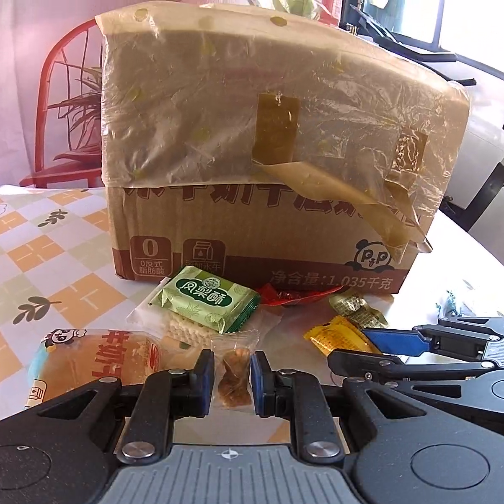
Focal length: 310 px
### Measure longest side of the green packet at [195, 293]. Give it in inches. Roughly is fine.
3 in

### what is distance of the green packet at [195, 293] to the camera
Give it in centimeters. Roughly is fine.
23 cm

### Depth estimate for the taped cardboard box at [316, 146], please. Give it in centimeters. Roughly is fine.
20 cm

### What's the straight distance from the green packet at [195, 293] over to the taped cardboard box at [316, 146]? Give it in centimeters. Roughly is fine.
14 cm

